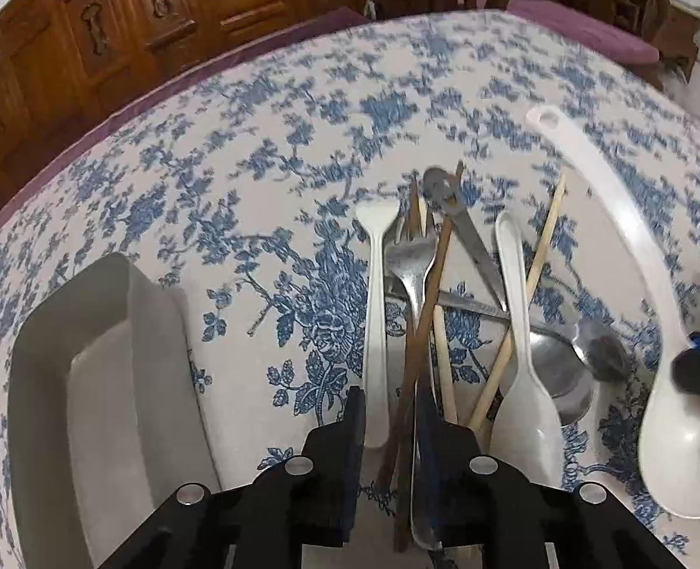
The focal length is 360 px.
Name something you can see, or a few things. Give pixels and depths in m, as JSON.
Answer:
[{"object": "dark wooden chopstick", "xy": [421, 343], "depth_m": 0.158}, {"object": "grey rectangular tray", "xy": [101, 407], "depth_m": 0.176}]

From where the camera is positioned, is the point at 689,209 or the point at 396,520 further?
the point at 689,209

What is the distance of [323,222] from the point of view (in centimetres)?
22.0

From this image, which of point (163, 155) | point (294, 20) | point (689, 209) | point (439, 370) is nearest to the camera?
point (439, 370)

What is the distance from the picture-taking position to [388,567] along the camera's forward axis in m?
0.112

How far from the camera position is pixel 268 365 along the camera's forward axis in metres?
0.173

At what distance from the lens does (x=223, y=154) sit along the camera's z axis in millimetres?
293

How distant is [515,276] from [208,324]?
6.60 inches

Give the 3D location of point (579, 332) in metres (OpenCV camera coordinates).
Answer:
(0.112, 0.022, 0.148)

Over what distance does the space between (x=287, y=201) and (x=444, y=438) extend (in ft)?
0.631

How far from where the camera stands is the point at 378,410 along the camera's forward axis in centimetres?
14.9

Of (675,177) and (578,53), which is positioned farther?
(578,53)

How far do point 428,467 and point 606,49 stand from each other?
1025 mm

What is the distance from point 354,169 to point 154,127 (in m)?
0.318

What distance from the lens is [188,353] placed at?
18.7cm

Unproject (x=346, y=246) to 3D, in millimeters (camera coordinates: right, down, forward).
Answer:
(-2, -22, 206)

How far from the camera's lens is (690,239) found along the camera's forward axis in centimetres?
16.3

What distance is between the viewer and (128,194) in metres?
0.301
